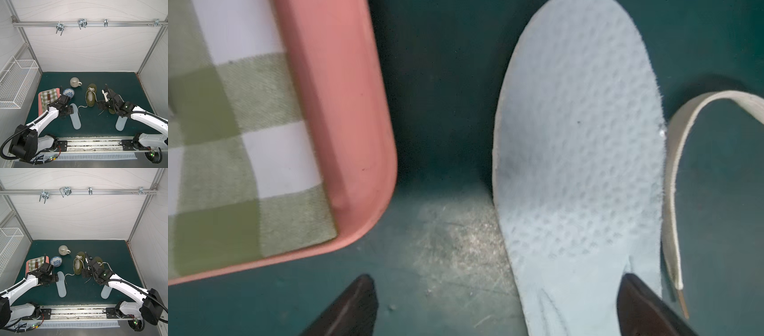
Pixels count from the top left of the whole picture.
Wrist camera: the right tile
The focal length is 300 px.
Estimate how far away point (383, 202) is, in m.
0.122
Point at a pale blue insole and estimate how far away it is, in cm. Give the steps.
Pixel: (575, 146)
Opposite edges: (493, 194), (662, 197)
Size in the image = √((662 - 493)² + (197 - 194)²) = 169 px
Physical size ≈ 8.1 cm
Depth = focal length × physical size / size in the image = 300 × 8.1 / 169 = 14.4 cm
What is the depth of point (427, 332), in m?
0.144
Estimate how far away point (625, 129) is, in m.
0.135
